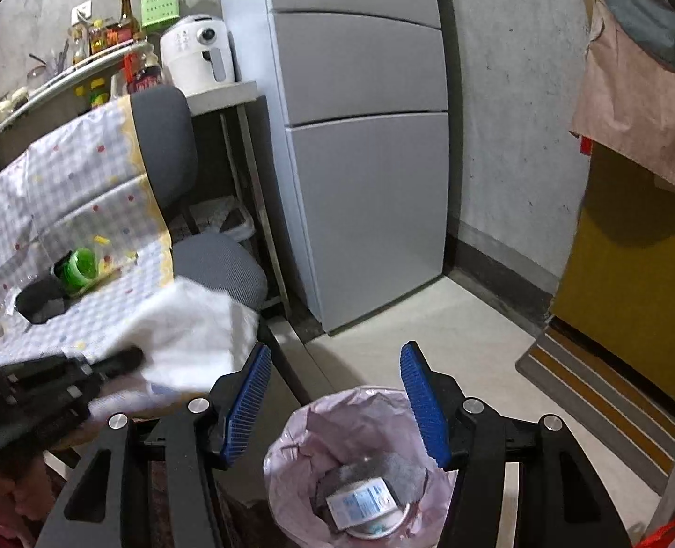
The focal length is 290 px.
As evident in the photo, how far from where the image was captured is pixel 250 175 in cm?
70.2

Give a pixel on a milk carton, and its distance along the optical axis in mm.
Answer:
[361, 503], 367 mm

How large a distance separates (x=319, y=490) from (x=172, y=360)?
0.411m

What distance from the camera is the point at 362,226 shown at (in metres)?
0.749

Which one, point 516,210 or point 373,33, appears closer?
point 373,33

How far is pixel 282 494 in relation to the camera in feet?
0.937

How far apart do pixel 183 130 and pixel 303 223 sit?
356 millimetres

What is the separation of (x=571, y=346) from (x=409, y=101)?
87.0cm

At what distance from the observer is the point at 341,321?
2.897 ft

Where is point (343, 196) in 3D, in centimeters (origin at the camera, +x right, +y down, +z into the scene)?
(1.4, -18.7, 67.7)

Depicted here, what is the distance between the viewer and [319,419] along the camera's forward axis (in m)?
0.388

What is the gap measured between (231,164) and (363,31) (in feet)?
2.277

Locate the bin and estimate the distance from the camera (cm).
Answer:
(293, 463), 33.7 cm

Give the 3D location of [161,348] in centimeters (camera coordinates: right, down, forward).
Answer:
(-12.7, 5.4, 17.6)

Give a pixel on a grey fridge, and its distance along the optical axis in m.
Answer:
[358, 145], 0.631 m

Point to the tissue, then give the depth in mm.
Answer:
(190, 332), 188 mm

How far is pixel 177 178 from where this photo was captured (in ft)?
1.639

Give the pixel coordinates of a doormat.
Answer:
[603,393]

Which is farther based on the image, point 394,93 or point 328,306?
point 328,306

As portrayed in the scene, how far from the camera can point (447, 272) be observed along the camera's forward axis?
108.4cm

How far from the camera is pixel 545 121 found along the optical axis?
537 millimetres

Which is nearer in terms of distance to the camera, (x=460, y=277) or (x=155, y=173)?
(x=155, y=173)
